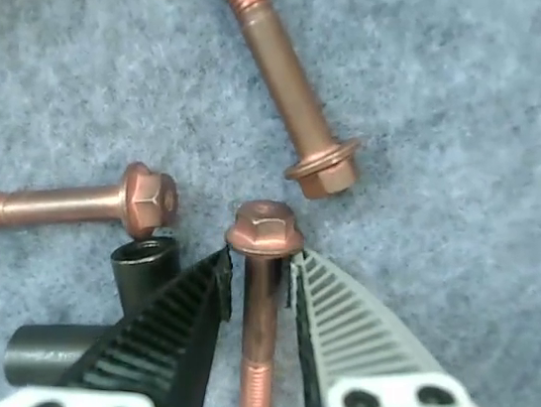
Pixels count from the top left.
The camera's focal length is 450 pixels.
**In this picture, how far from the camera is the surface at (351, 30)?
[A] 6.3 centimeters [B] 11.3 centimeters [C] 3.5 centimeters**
B

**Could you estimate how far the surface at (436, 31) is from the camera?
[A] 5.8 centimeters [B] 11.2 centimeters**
B

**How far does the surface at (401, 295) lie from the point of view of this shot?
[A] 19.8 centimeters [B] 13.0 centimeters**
B

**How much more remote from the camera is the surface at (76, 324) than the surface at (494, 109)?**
2.3 centimeters

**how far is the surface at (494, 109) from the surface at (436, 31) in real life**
2.5 centimeters

